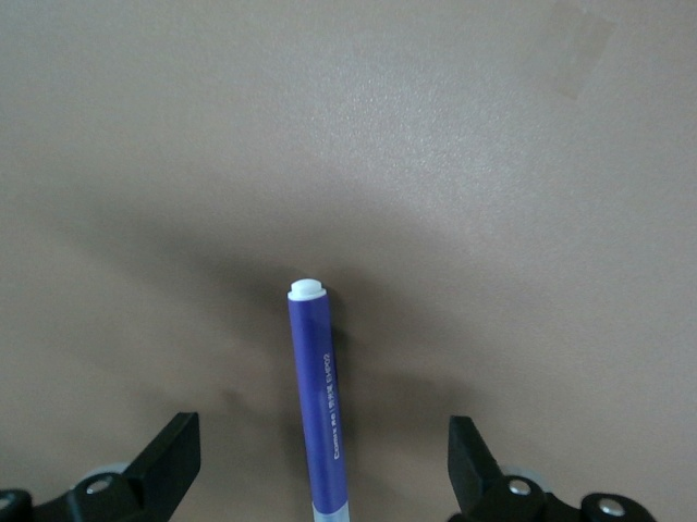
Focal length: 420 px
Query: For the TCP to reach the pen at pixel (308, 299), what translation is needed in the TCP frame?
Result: Looks like 0.6 centimetres to the left, 5.0 centimetres up and 0.2 centimetres back.
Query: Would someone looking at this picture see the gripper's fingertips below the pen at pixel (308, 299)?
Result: Yes.
